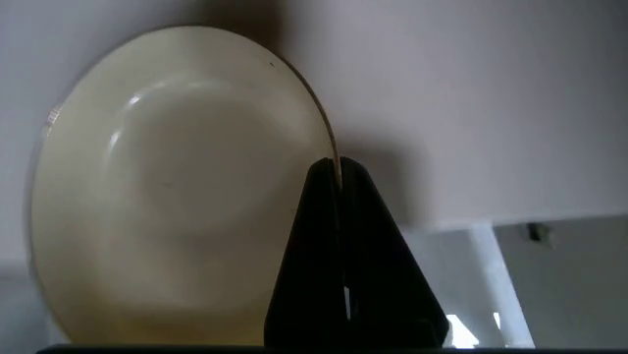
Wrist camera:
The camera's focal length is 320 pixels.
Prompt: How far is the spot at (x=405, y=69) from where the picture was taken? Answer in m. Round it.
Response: 0.36 m

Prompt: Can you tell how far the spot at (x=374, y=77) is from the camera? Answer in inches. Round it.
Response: 14 in

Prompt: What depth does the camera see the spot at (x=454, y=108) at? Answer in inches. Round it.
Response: 14 in

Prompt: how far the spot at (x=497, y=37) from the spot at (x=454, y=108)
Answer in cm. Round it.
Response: 8 cm

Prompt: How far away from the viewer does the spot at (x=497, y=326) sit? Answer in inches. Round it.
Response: 19 in

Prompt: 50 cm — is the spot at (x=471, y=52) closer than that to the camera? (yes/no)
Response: yes

